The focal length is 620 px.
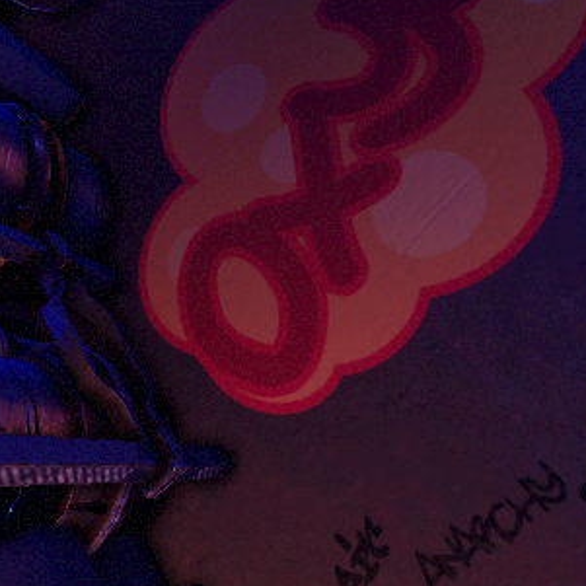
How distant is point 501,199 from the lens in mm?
4713

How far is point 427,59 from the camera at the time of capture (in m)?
5.24

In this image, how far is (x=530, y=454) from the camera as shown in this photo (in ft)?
13.9

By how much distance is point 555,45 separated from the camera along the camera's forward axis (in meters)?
4.82

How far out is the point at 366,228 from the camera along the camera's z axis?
201 inches

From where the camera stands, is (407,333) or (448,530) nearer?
(448,530)

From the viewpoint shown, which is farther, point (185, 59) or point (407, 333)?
point (185, 59)

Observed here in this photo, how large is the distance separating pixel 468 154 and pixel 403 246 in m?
0.84

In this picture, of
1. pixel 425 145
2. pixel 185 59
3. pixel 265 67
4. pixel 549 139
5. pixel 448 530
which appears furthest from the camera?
pixel 185 59

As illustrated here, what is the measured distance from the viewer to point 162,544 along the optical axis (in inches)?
205

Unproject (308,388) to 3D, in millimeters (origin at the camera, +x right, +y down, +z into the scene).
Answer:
(103, 756, 4989)

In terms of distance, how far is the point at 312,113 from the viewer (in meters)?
5.59

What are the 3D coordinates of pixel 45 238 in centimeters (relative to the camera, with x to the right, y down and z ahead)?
(-220, -49, 532)

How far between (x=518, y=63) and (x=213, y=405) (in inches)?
143

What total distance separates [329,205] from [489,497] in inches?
99.8

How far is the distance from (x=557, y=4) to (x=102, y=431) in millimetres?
4632

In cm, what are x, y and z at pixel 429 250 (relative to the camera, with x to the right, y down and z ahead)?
(101, -33, 485)

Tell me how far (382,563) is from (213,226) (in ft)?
10.4

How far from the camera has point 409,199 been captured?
501cm

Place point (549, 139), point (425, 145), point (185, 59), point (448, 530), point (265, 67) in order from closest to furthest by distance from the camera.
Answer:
1. point (448, 530)
2. point (549, 139)
3. point (425, 145)
4. point (265, 67)
5. point (185, 59)

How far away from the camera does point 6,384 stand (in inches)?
155

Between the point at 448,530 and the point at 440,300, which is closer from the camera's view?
the point at 448,530

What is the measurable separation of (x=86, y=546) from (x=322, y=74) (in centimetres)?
436
